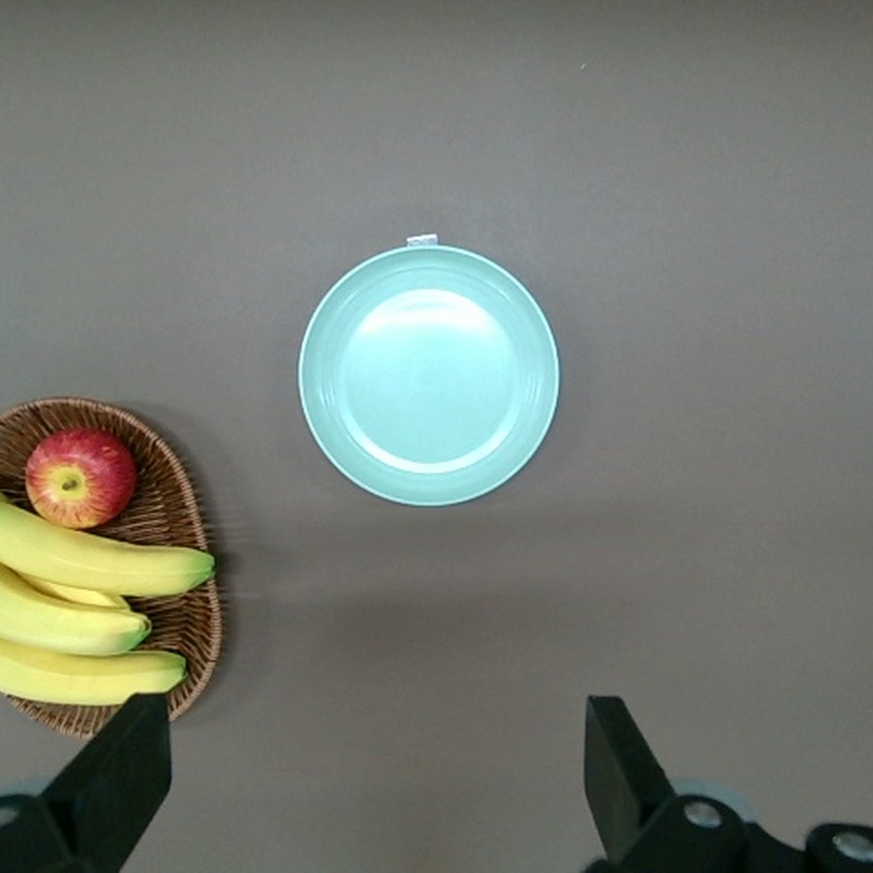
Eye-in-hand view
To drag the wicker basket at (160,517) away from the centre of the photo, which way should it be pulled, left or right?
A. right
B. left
B
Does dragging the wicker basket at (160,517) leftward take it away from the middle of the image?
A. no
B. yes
B
